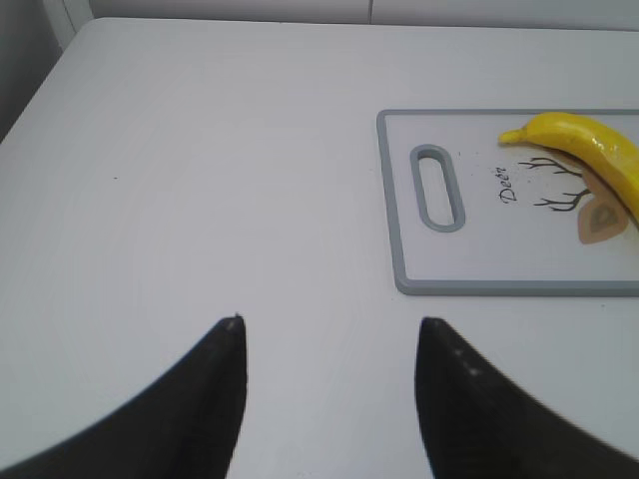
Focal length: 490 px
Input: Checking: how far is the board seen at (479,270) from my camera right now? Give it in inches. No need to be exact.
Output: The board seen at (479,270) lies at roughly 16 inches from the camera.
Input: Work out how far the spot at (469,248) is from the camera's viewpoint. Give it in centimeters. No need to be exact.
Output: The spot at (469,248) is at a depth of 42 centimeters.
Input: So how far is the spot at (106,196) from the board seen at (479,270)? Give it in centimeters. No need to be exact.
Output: The spot at (106,196) and the board seen at (479,270) sit about 34 centimeters from each other.
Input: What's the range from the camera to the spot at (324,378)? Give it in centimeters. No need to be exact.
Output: Seen from the camera, the spot at (324,378) lies at a depth of 35 centimeters.
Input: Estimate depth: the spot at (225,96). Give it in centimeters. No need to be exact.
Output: The spot at (225,96) lies at roughly 56 centimeters from the camera.
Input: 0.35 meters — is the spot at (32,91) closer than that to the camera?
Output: No.
